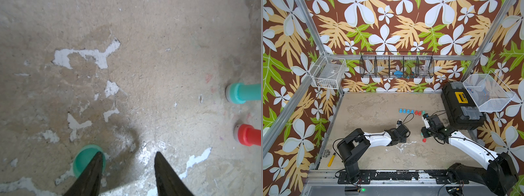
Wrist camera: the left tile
Operator: How far must the jaws travel forward to reach the level of the green stamp at (249, 93), in inches?
Robot: 2 in.
Operator: how do i move the hand so it points straight at the green stamp at (249, 93), left/right and up/down
(1) right by 6 in; down by 1 in
(2) left by 6 in; down by 1 in
(3) left by 6 in; up by 1 in
(4) right by 6 in; up by 1 in
Robot: (4) right by 6 in; up by 1 in
